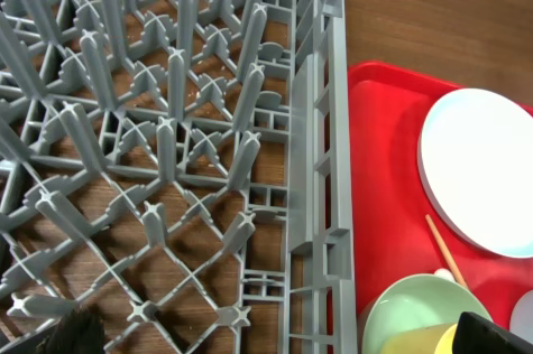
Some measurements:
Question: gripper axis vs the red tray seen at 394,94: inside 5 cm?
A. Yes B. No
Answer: B

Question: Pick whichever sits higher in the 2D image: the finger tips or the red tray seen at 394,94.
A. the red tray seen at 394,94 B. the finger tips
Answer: A

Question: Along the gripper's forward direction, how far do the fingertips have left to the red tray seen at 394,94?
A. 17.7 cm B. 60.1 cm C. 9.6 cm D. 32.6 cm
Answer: D

